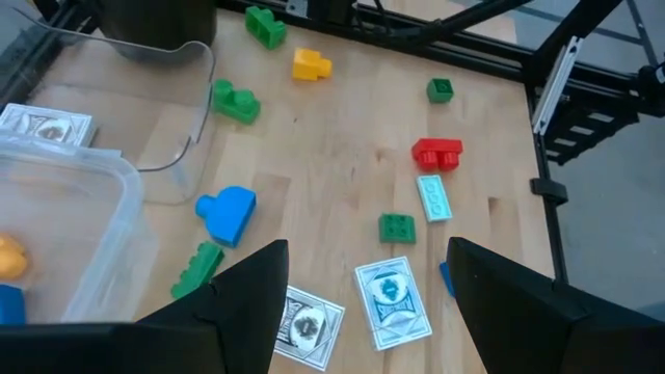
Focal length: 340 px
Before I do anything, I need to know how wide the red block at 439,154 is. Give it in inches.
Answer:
Roughly 1.8 in
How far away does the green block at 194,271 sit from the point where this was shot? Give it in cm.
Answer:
Roughly 34.0 cm
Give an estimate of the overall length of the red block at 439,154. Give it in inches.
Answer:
Roughly 2.7 in
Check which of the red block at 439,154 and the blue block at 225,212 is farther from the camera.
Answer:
The red block
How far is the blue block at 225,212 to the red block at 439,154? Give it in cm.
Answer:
Roughly 29.4 cm
